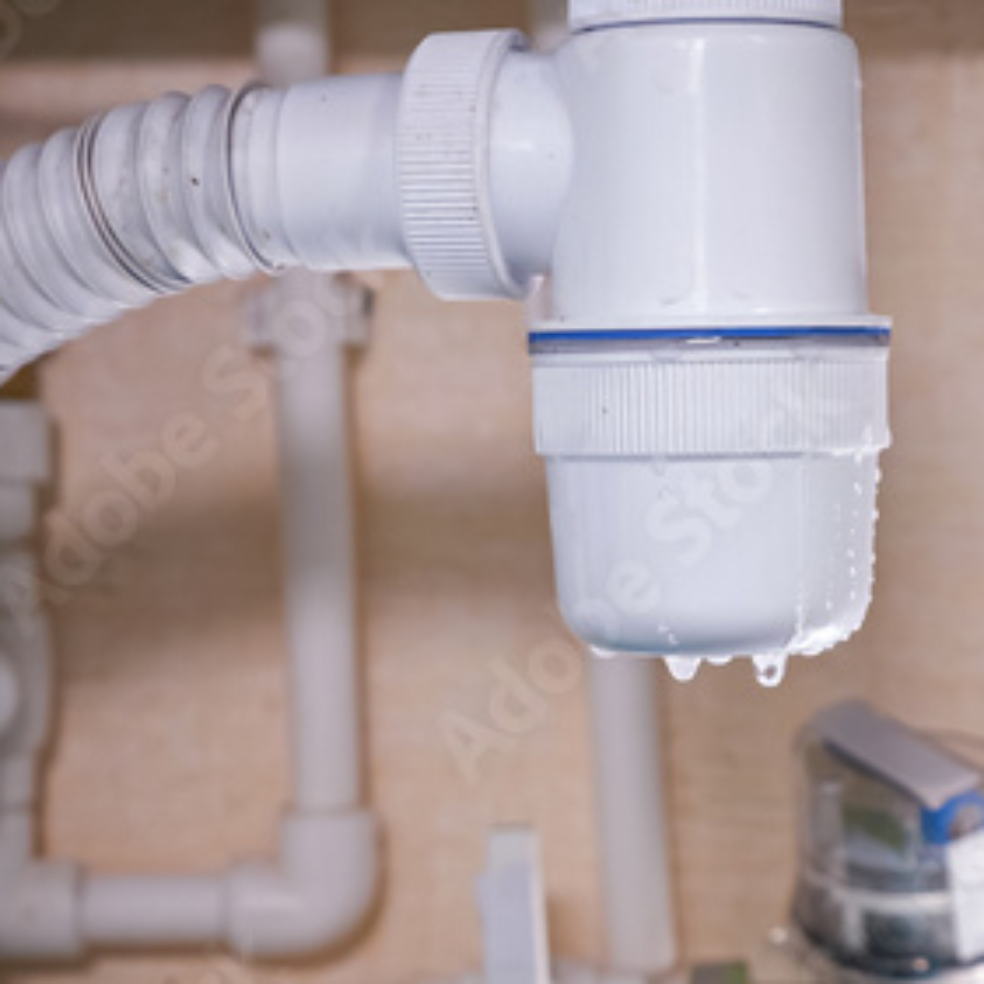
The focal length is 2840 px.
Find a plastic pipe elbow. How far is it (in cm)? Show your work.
Location: (306, 887)
Opposite edges: (232, 947), (372, 828)
Size in pixels = √((372 − 232)² + (947 − 828)²) = 184 px
Real size ≈ 5.1 cm
Distance = focal length × real size / size in pixels = 2840 × 5.1 / 184 = 78.7 cm
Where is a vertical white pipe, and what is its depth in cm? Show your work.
Location: (316, 572)
Opposite edges: (302, 285), (330, 810)
Size in pixels = √((330 − 302)² + (810 − 285)²) = 526 px
Real size ≈ 14.5 cm
Distance = focal length × real size / size in pixels = 2840 × 14.5 / 526 = 78.3 cm
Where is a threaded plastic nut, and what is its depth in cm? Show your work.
Location: (453, 166)
Opposite edges: (449, 36), (456, 299)
Size in pixels = √((456 − 449)² + (299 − 36)²) = 263 px
Real size ≈ 5.5 cm
Distance = focal length × real size / size in pixels = 2840 × 5.5 / 263 = 59.4 cm
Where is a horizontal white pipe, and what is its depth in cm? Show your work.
Location: (152, 908)
Opposite edges: (82, 912), (225, 908)
Size in pixels = √((225 − 82)² + (912 − 908)²) = 143 px
Real size ≈ 4.0 cm
Distance = focal length × real size / size in pixels = 2840 × 4.0 / 143 = 79.4 cm
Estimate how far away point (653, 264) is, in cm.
58.0
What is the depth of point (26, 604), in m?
0.788
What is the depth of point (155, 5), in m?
0.780
